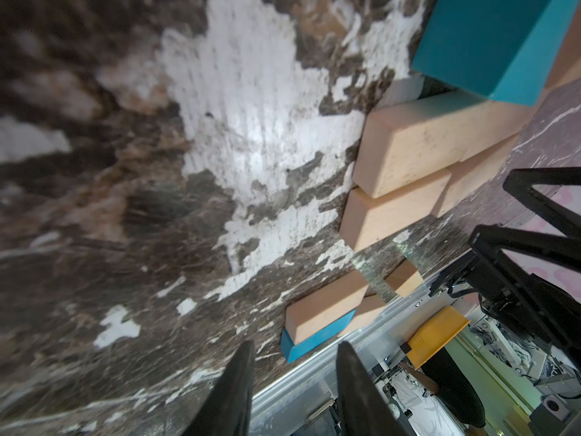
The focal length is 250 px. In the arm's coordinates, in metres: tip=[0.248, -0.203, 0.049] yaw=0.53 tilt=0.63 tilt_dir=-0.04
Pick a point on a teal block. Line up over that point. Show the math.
Teal block: pixel (490, 41)
Spot straight below the gripper: (255, 278)
Offset right in the image ≈ 0.072 m
Offset up in the image ≈ 0.087 m
Image right, in the arm's axes = (cos(yaw), sin(yaw)) = (cos(0.53), sin(0.53)) = (0.863, 0.506)
Image up, in the arm's axes = (-sin(yaw), cos(yaw)) = (-0.506, 0.863)
Move = offset right × image right + offset up × image up = 0.072 × (0.863, 0.506) + 0.087 × (-0.506, 0.863) = (0.018, 0.112) m
Target = tip + move = (0.248, -0.203) + (0.018, 0.112) = (0.266, -0.091) m
Length of the move = √(0.018² + 0.112²) = 0.113 m
Lined up before the move (within 0.02 m)? 0.113 ≥ 0.02, so no
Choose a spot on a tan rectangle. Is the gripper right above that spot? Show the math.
Tan rectangle: pixel (337, 298)
Spot straight below the gripper: (255, 278)
Offset right in the image ≈ 0.047 m
Offset up in the image ≈ -0.048 m
Image right, in the arm's axes = (cos(yaw), sin(yaw)) = (cos(0.53), sin(0.53)) = (0.863, 0.506)
Image up, in the arm's axes = (-sin(yaw), cos(yaw)) = (-0.506, 0.863)
Move = offset right × image right + offset up × image up = 0.047 × (0.863, 0.506) + (-0.048) × (-0.506, 0.863) = (0.065, -0.018) m
Target = tip + move = (0.248, -0.203) + (0.065, -0.018) = (0.313, -0.221) m
Length of the move = √(0.065² + (-0.018)²) = 0.067 m
Lined up (within 0.02 m)? 0.067 ≥ 0.02, so no
